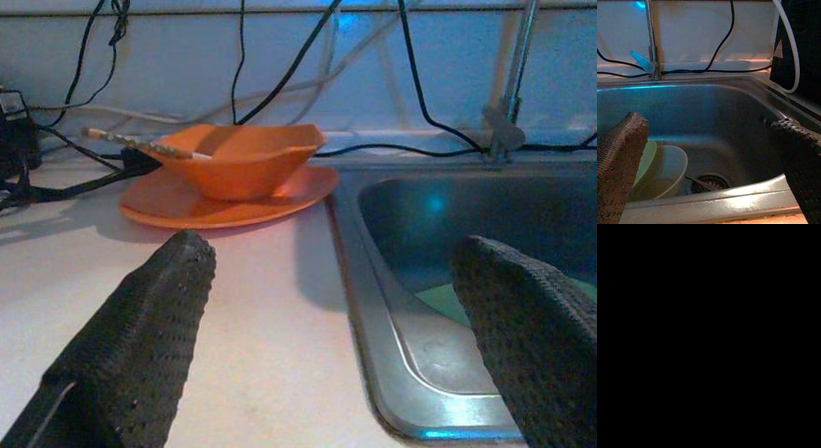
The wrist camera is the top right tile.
1. Which object lies further away from the lens, the pale bowl seen at (669, 164) or pixel (668, 15)? Tell me briefly.
Pixel (668, 15) is the more distant one.
2. Which object lies further away from the lens, pixel (669, 36) or pixel (783, 78)? Tell me briefly.
Pixel (669, 36) is the more distant one.
3. Which object lies further away from the lens, pixel (665, 192) or pixel (601, 103)? Tell me briefly.
Pixel (601, 103) is the more distant one.
4. At what distance from the camera does pixel (738, 57) appear? No need to be exact. Tell me briefly.
The depth is 57 centimeters.
5. If I'm looking through this camera, how far away is pixel (761, 65)? No need to be exact. Tell me briefly.
Somewhere near 58 centimeters.
